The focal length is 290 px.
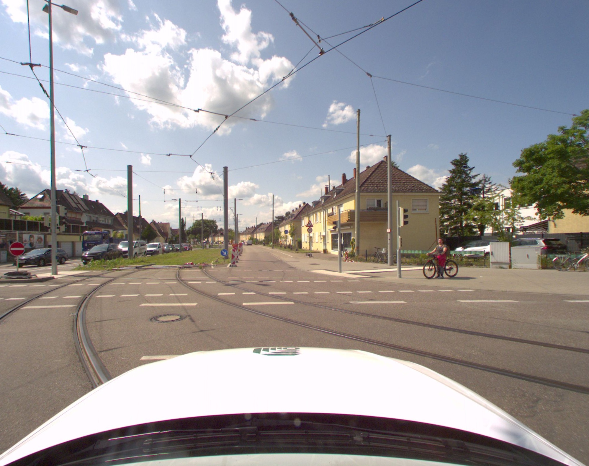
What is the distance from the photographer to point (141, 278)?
40.7 ft

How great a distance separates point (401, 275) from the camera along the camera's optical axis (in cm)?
1330

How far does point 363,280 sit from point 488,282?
4577 mm

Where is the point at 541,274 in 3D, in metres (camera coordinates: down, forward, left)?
(1.82, 13.37, -10.69)

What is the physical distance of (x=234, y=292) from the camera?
8603mm

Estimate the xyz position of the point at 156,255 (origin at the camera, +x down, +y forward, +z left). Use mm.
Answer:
(2632, 33182, 16679)

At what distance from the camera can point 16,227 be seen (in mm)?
28094

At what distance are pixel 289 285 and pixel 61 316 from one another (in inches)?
264

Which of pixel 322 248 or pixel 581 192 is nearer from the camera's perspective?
pixel 581 192

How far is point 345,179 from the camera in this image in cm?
4175

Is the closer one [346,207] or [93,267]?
[93,267]

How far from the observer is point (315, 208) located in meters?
45.8

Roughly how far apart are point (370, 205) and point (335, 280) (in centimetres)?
1839

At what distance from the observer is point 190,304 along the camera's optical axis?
6835mm

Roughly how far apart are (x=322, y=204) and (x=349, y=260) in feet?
66.8

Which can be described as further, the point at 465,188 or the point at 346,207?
the point at 465,188

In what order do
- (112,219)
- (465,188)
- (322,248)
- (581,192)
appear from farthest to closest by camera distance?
(112,219) > (465,188) > (322,248) > (581,192)

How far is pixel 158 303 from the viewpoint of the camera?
275 inches

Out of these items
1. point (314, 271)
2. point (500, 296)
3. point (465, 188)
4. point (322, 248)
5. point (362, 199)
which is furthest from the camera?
point (465, 188)

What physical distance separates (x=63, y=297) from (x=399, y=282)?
11.8m

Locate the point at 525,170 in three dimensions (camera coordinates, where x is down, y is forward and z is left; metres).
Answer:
(-3.84, 19.13, -14.29)

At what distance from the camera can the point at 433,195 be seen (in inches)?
1178

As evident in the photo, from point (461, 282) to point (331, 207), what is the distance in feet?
81.4
